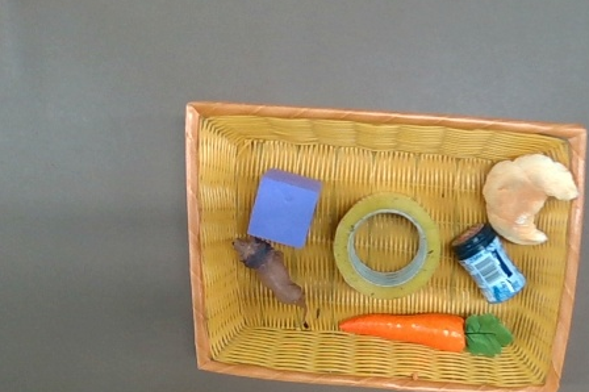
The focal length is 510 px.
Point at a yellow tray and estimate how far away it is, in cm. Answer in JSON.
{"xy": [435, 159], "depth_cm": 55.6}
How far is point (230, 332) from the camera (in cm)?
58.0
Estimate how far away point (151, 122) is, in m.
0.566
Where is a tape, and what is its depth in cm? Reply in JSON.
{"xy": [376, 284], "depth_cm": 54.9}
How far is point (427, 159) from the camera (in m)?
0.557
